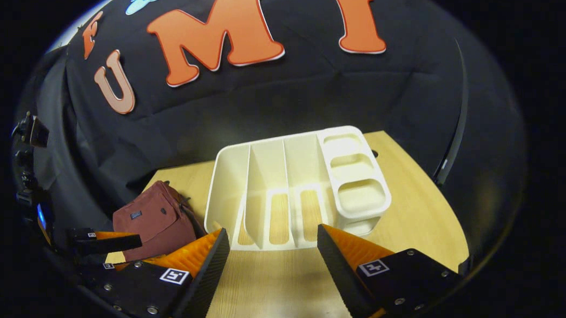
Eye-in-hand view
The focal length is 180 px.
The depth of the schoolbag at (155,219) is 37 cm.
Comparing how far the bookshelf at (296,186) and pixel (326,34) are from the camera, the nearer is pixel (326,34).
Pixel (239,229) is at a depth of 41 cm.
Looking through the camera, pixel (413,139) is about 65 cm away.
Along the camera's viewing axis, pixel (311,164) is 47 cm out.
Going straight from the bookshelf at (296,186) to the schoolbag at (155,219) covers 43 cm.
